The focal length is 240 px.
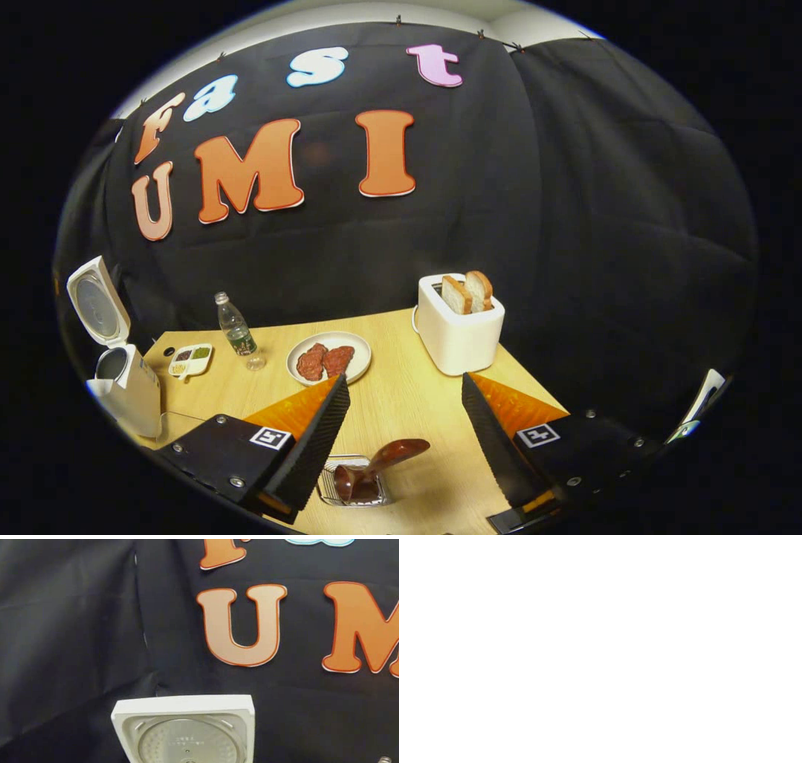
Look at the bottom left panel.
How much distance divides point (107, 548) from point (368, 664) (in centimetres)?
115.6

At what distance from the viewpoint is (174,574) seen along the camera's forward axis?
3.158 feet

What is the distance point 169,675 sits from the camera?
1041 millimetres

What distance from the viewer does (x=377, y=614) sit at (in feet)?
1.703

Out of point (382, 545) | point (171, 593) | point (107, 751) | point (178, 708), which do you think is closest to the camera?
point (178, 708)

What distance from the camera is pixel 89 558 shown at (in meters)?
0.825

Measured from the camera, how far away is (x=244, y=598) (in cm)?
77.5

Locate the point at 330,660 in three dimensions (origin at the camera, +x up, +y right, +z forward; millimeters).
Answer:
(-17, 392, 616)

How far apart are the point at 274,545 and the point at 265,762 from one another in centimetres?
92.5

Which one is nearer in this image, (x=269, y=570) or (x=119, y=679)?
(x=269, y=570)

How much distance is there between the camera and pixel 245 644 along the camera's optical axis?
79.3cm

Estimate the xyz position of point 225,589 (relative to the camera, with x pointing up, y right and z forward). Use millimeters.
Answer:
(261, 86, 819)

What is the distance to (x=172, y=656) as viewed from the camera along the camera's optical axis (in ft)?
3.321

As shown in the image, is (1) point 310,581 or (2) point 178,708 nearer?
(2) point 178,708

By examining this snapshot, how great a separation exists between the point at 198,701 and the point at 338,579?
586 millimetres

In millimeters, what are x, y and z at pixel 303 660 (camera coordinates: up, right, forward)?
(-27, 325, 669)

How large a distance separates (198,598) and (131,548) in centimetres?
54.1

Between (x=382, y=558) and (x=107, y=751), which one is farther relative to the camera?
(x=107, y=751)

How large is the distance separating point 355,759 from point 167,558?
1.185 metres

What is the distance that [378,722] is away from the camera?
523mm

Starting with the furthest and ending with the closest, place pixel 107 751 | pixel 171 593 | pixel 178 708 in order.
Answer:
1. pixel 171 593
2. pixel 107 751
3. pixel 178 708

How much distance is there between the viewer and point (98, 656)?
0.824 metres

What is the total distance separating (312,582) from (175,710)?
1.937 feet
